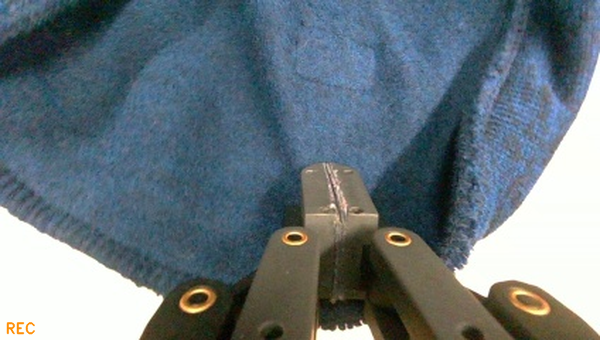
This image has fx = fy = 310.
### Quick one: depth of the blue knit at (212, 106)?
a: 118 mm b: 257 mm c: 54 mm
a

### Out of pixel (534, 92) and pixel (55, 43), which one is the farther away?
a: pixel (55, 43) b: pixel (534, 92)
b

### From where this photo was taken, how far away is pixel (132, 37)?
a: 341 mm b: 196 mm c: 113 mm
c

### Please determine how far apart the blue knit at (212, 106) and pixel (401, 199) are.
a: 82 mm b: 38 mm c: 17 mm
a

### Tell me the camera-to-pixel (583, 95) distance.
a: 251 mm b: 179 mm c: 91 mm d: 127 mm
d

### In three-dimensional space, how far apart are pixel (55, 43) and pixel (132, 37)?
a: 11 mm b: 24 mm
b

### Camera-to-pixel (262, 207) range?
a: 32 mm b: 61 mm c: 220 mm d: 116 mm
d

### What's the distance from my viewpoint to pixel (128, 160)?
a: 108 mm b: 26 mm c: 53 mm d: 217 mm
a

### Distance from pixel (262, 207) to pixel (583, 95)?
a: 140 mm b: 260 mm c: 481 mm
a

